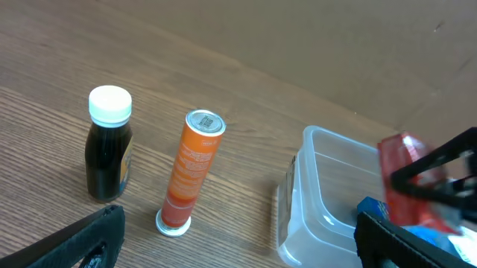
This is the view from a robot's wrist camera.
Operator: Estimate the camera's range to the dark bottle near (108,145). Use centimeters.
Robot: Depth: 19.0 centimeters.
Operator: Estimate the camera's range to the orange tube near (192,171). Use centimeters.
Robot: Depth: 17.5 centimeters.
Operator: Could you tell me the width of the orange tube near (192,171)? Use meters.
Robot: 0.026 meters
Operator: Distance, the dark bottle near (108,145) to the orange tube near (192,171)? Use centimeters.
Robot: That's roughly 7.3 centimeters.
